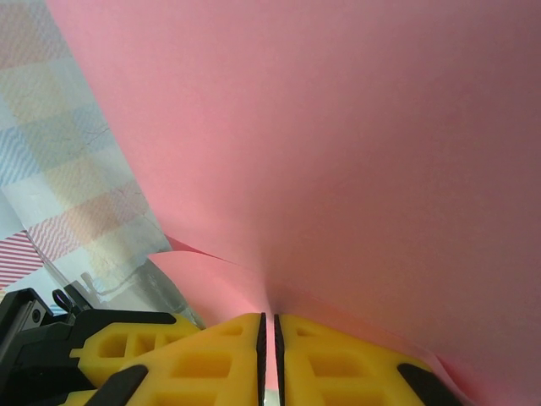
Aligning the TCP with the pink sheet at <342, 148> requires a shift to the right.
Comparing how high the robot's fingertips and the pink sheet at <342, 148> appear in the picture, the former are lower.
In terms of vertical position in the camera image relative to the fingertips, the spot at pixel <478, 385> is further down.
